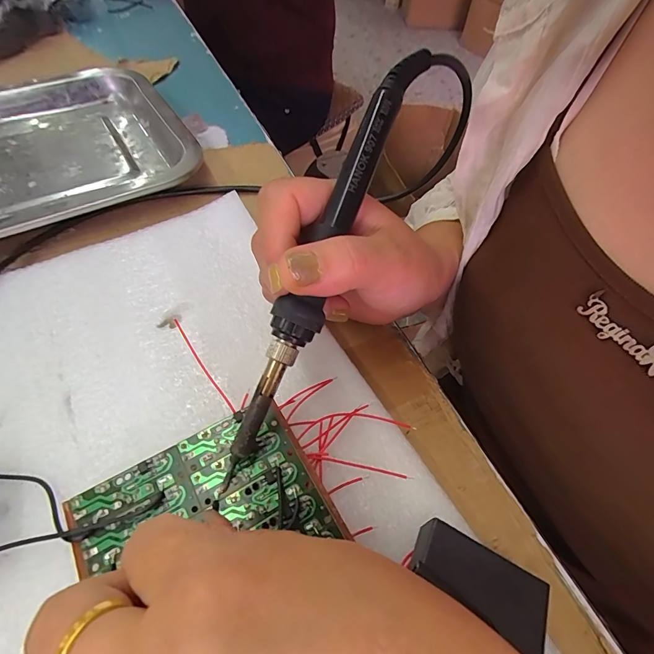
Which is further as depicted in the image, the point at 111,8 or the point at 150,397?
the point at 111,8

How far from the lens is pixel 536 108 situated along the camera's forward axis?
0.671 feet

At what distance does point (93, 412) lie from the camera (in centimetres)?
19.4

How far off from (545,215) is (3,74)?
559 millimetres

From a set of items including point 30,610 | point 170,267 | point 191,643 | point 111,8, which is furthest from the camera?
point 111,8

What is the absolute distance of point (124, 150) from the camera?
32.9 centimetres

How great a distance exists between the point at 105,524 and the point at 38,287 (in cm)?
15.8

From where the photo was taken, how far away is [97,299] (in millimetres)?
234

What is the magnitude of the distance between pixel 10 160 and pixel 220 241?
0.213m

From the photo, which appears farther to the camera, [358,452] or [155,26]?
[155,26]

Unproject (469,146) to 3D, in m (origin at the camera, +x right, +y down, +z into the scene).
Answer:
(0.088, -0.112, 0.239)

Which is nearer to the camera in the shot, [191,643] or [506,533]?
[191,643]

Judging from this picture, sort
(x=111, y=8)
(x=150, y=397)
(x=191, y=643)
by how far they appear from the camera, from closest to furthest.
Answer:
(x=191, y=643), (x=150, y=397), (x=111, y=8)

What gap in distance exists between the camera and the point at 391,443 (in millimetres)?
192

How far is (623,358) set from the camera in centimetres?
16.9

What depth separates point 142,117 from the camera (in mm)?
361

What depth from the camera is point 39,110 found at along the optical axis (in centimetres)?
36.3

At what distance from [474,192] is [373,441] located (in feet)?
0.581

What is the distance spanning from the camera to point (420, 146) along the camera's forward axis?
4.177 ft

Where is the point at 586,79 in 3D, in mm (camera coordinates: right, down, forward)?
(128, -122, 191)

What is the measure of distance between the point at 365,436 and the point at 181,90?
0.449 meters

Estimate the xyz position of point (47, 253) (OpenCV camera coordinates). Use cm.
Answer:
(-19.1, -5.0, 26.6)

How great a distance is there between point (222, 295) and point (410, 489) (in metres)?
0.153
